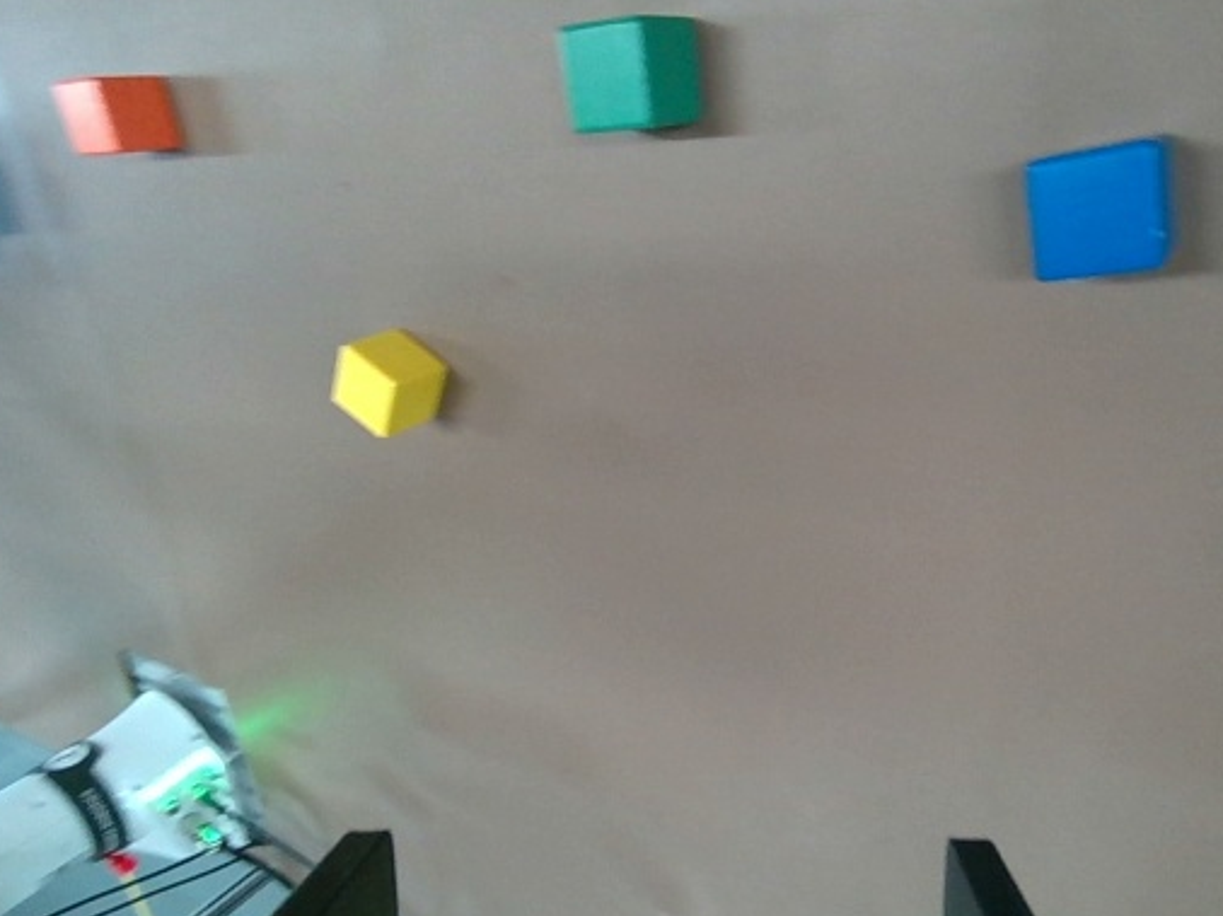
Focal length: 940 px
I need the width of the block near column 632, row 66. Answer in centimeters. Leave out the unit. 6.8
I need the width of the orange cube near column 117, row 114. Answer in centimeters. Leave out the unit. 5.1
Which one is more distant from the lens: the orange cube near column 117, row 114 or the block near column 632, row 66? orange cube
